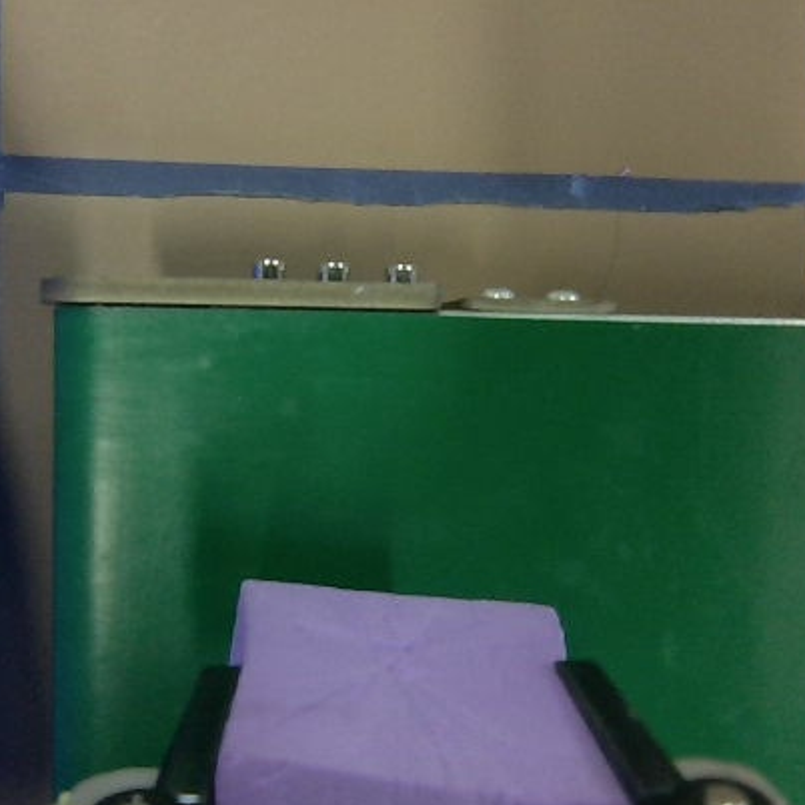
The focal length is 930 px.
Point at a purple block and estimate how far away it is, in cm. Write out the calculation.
Pixel: (405, 729)
Edge pixels: (229, 720), (581, 720)
Apparent size = 581 − 229 = 352 px
True size ≈ 5.2 cm
Depth = focal length × true size / apparent size = 930 × 5.2 / 352 = 13.7 cm
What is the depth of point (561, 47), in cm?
26.1
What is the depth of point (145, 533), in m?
0.188
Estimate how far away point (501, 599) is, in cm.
19.5
